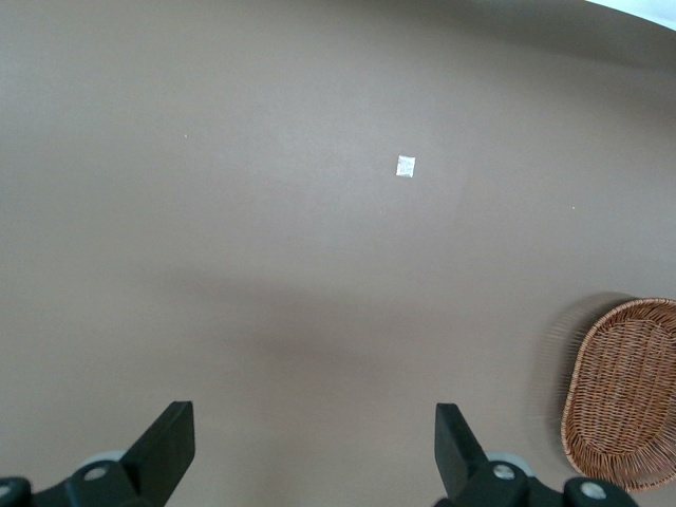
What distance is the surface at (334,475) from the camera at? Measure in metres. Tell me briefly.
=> From the viewpoint of this photo, the surface at (334,475) is 0.647 m away.
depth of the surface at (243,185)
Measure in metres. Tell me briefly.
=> In camera coordinates, the surface at (243,185) has a depth of 0.584 m.
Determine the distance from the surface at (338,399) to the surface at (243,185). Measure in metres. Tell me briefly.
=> The surface at (338,399) and the surface at (243,185) are 0.353 m apart.
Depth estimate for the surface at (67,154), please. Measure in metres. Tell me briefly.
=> In this image, the depth of the surface at (67,154) is roughly 0.571 m.
